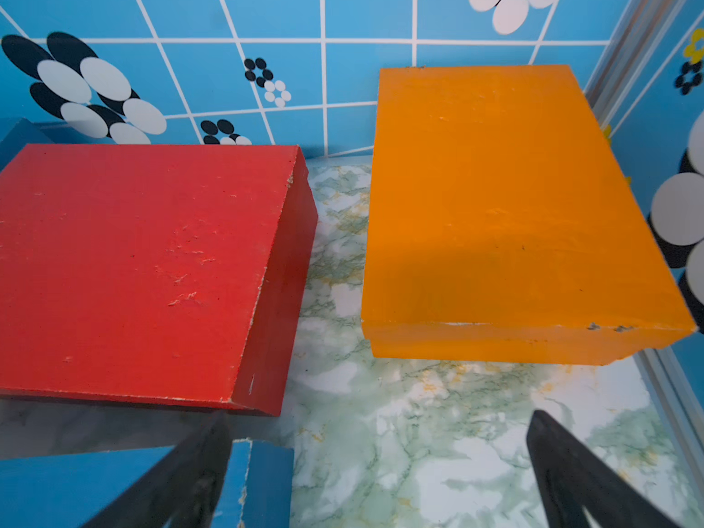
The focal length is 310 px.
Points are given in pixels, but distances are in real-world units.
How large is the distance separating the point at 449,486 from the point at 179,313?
272mm

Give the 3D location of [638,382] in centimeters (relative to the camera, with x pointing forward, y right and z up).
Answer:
(30.2, 29.7, -11.5)

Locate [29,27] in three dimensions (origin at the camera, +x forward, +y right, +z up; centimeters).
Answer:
(38.1, -38.2, 26.2)

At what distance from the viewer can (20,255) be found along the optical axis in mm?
298

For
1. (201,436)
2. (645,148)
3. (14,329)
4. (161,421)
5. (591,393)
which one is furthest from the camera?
(645,148)

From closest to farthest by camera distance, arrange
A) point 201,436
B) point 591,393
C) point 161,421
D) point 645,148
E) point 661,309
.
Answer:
point 201,436 → point 661,309 → point 591,393 → point 161,421 → point 645,148

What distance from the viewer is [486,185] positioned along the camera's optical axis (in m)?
0.292

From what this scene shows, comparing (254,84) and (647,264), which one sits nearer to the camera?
(647,264)

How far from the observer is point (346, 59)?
40.0 cm

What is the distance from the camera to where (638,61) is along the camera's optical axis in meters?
0.360

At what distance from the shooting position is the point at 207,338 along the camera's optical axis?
24.3 cm

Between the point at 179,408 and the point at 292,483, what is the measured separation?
0.137m

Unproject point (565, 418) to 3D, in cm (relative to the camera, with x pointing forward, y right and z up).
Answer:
(29.3, 21.1, -14.2)

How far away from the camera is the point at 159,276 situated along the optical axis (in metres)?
0.275

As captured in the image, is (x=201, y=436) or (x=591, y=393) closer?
(x=201, y=436)

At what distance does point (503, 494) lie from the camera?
0.888ft

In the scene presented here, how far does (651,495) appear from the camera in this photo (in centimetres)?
25.9

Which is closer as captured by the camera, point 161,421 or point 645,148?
point 161,421

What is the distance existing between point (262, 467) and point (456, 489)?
0.175 m

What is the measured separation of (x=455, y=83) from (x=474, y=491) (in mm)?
416

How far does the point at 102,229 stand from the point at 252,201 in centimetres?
14.1

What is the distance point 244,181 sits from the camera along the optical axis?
1.050 ft

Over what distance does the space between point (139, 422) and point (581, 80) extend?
685 mm
